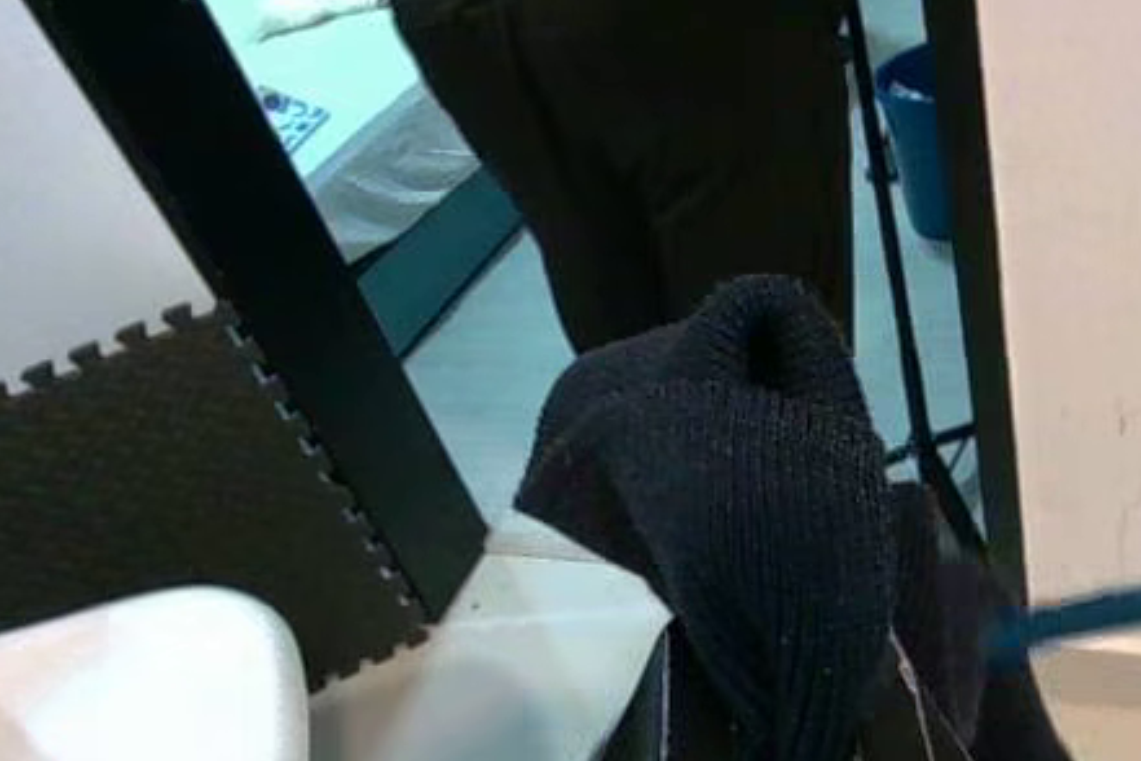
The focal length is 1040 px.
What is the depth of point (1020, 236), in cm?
79.5
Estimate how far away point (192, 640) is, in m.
0.863
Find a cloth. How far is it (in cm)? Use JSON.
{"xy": [707, 454], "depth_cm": 8.0}
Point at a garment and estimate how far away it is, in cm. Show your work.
Position in the image: (622, 164)
Endpoints: (491, 169), (845, 93)
Apparent size = sqrt((845 - 491)^2 + (169 - 93)^2) = 362 px
Real size: about 28.9 cm
Distance = focal length * real size / apparent size = 1040 * 28.9 / 362 = 83.0 cm
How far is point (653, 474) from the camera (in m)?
0.084
